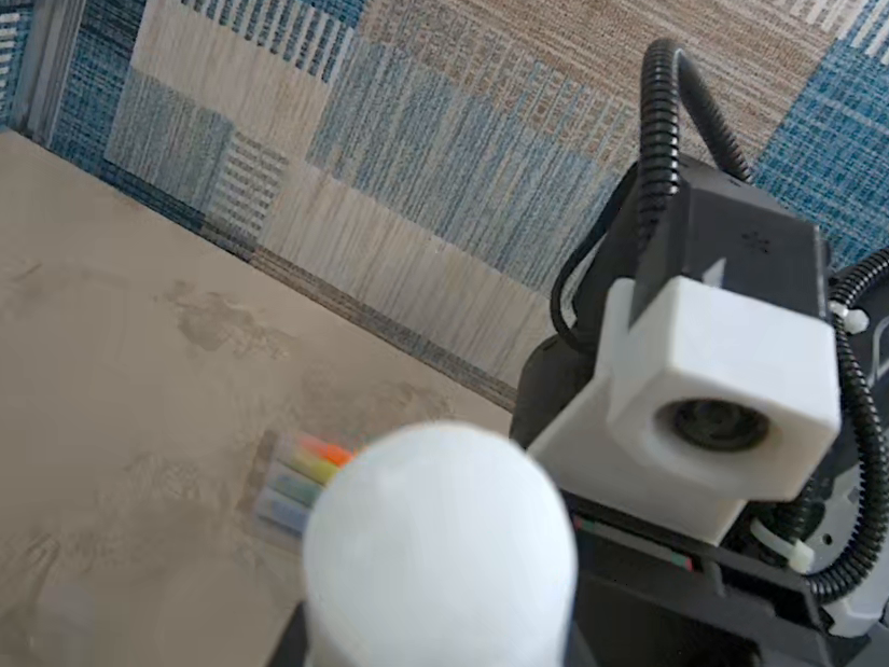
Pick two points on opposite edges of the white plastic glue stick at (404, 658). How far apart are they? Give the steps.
Real size ≈ 2.1 cm
Edges: (307, 658), (562, 660)
Size in the image = √((562 - 307)² + (660 - 658)²) = 255 px
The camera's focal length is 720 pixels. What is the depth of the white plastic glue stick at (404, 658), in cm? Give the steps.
Distance from the camera = focal length × real size / size in the image = 720 × 2.1 / 255 = 5.9 cm
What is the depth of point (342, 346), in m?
0.705
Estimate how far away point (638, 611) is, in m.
0.162
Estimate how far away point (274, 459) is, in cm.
54.2
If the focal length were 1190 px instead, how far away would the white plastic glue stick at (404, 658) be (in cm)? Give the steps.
Distance from the camera = focal length × real size / size in the image = 1190 × 2.1 / 255 = 9.8 cm
